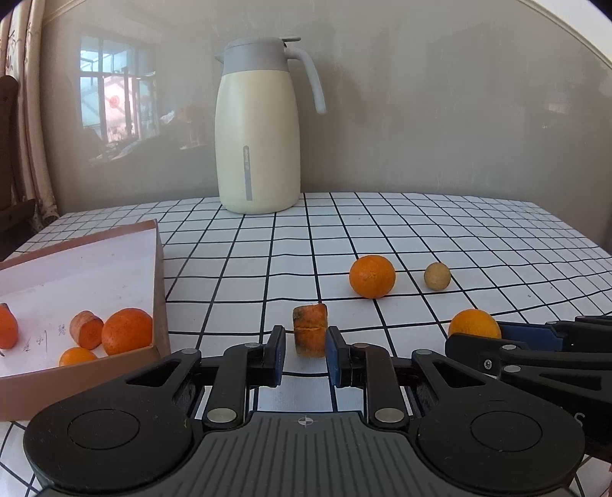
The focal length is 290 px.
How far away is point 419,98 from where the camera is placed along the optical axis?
456mm

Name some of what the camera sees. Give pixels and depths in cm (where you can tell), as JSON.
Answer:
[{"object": "black-gridded white tablecloth", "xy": [383, 229], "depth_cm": 37.3}, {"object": "brown cardboard box", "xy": [158, 291]}]

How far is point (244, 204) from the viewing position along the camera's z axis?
408 mm

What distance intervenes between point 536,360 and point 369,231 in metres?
0.299

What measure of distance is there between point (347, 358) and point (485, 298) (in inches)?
8.32

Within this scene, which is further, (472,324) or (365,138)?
(365,138)

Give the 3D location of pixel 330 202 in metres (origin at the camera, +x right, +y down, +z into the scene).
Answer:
(0.040, -0.102, 0.466)

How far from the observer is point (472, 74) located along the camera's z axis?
0.422 metres

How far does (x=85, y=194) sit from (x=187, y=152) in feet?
0.963

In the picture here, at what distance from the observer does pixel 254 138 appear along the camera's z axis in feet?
1.195

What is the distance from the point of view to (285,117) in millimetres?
373

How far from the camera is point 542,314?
20.9cm

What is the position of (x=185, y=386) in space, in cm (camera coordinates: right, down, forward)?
(-3.6, 3.6, 7.4)

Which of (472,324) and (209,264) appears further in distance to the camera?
(209,264)

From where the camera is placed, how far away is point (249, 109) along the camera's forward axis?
0.347m

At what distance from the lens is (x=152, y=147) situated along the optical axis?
48.3 cm

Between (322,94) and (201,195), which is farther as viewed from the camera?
(201,195)

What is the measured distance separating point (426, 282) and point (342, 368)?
0.603ft
